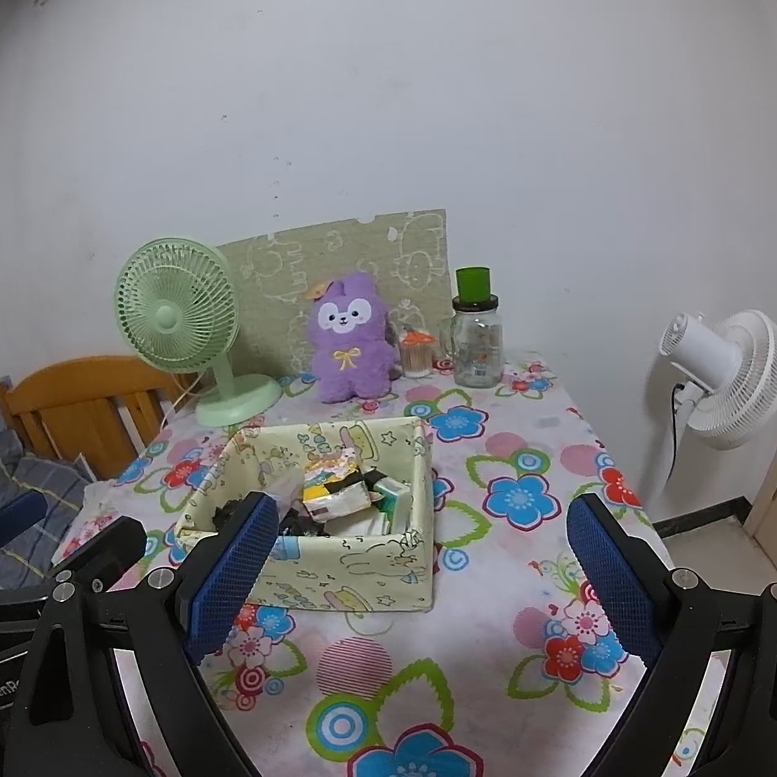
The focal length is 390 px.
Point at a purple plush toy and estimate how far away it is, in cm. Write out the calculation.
Position in the image: (353, 358)
Opposite edges: (310, 341), (385, 333)
Apparent size = sqrt((385 - 310)^2 + (341 - 333)^2) = 75 px
Actual size ≈ 12.5 cm
Depth = focal length * actual size / apparent size = 390 * 12.5 / 75 = 65.0 cm
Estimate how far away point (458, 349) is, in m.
0.605
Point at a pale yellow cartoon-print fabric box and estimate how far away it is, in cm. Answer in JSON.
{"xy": [360, 574], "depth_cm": 24.6}
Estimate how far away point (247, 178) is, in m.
0.577
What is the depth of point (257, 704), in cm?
19.7
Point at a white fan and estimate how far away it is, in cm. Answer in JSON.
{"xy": [737, 364], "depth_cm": 53.4}
